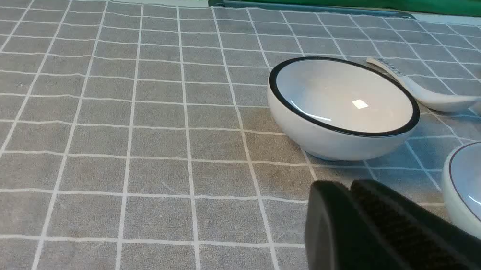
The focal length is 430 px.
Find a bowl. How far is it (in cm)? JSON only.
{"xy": [344, 111], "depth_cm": 36.4}
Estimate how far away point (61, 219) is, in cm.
28.5
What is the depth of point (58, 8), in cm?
56.7
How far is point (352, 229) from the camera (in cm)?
9.2
